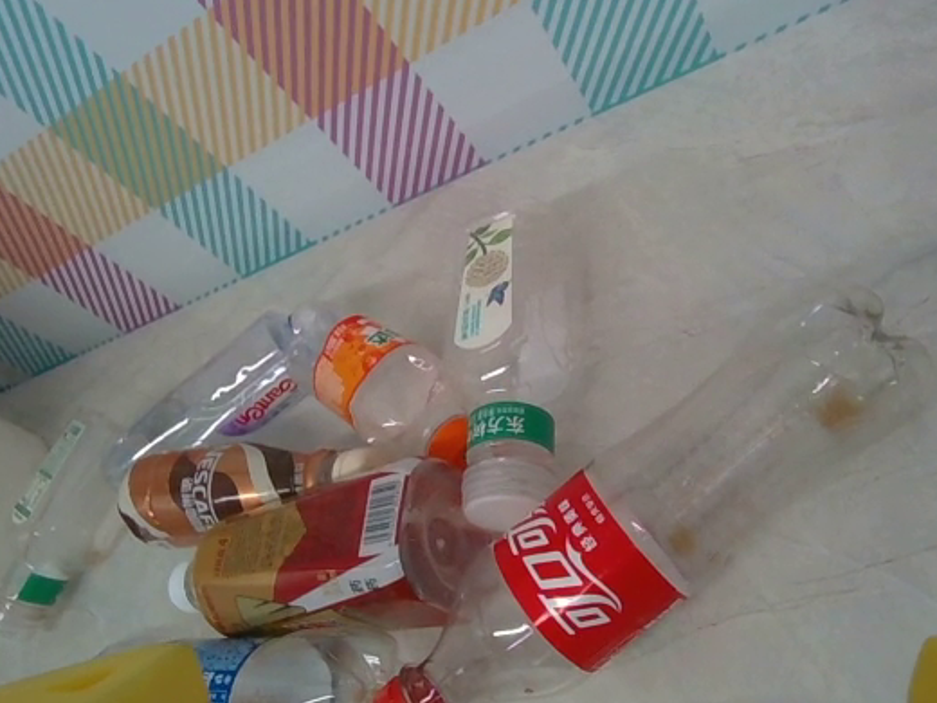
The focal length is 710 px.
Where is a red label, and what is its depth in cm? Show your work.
Position in the image: (572, 565)
Edge pixels: (532, 514), (632, 639)
Span in pixels = √((632 − 532)² + (639 − 514)²) = 160 px
Actual span ≈ 5.7 cm
Depth = focal length × actual span ÷ span in pixels = 710 × 5.7 ÷ 160 = 25.3 cm
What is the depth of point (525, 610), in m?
0.25
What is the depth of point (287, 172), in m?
0.53
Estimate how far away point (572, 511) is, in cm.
25.2
